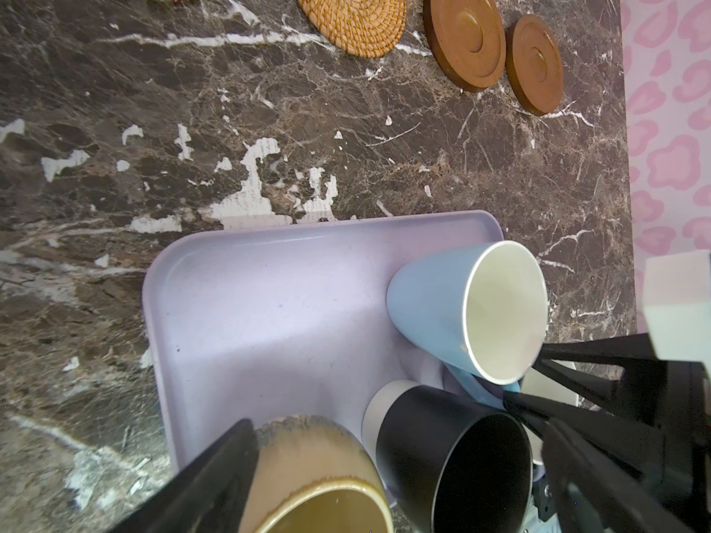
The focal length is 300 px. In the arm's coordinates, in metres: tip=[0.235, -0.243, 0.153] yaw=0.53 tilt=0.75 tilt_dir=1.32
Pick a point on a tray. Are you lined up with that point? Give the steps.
Tray: pixel (273, 336)
Spot straight below the gripper: (282, 351)
Error right in the picture: about -0.007 m
Error up in the picture: about 0.011 m
Picture right, in the arm's axes = (cos(yaw), sin(yaw)) = (cos(0.53), sin(0.53)) = (0.863, 0.506)
Picture up, in the arm's axes = (-sin(yaw), cos(yaw)) = (-0.506, 0.863)
Move = error right * picture right + error up * picture up = -0.007 * (0.863, 0.506) + 0.011 * (-0.506, 0.863) = (-0.012, 0.006) m
Target = tip + move = (0.235, -0.243) + (-0.012, 0.006) = (0.223, -0.237) m
Length of the move = sqrt((-0.012)^2 + 0.006^2) = 0.013 m
Lined up (within 0.02 m)? 0.013 < 0.02, so yes
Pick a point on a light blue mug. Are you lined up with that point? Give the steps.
Light blue mug: pixel (439, 291)
Spot straight below the gripper: (282, 351)
Error right in the picture: about 0.074 m
Error up in the picture: about 0.040 m
Picture right, in the arm's axes = (cos(yaw), sin(yaw)) = (cos(0.53), sin(0.53)) = (0.863, 0.506)
Picture up, in the arm's axes = (-sin(yaw), cos(yaw)) = (-0.506, 0.863)
Move = error right * picture right + error up * picture up = 0.074 * (0.863, 0.506) + 0.040 * (-0.506, 0.863) = (0.044, 0.072) m
Target = tip + move = (0.235, -0.243) + (0.044, 0.072) = (0.279, -0.171) m
Length of the move = sqrt(0.044^2 + 0.072^2) = 0.084 m
Lined up (within 0.02 m)? 0.084 >= 0.02, so no
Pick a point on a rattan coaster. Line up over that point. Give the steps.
Rattan coaster: pixel (361, 25)
Spot straight below the gripper: (282, 351)
Error right in the picture: about 0.057 m
Error up in the picture: about 0.244 m
Picture right, in the arm's axes = (cos(yaw), sin(yaw)) = (cos(0.53), sin(0.53)) = (0.863, 0.506)
Picture up, in the arm's axes = (-sin(yaw), cos(yaw)) = (-0.506, 0.863)
Move = error right * picture right + error up * picture up = 0.057 * (0.863, 0.506) + 0.244 * (-0.506, 0.863) = (-0.074, 0.239) m
Target = tip + move = (0.235, -0.243) + (-0.074, 0.239) = (0.161, -0.004) m
Length of the move = sqrt((-0.074)^2 + 0.239^2) = 0.250 m
Lined up to begin with (within 0.02 m)? 0.250 >= 0.02, so no
